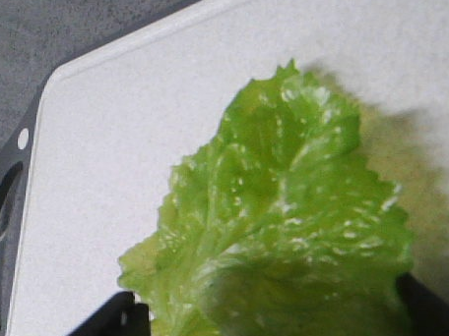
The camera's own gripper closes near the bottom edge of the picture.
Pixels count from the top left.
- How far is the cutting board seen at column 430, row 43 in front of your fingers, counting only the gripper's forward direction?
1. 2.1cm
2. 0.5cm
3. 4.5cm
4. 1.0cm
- 3. 4.5cm
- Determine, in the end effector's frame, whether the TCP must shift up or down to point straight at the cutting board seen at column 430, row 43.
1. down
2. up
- 2. up
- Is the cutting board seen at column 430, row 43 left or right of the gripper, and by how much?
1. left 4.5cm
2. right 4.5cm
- 2. right 4.5cm
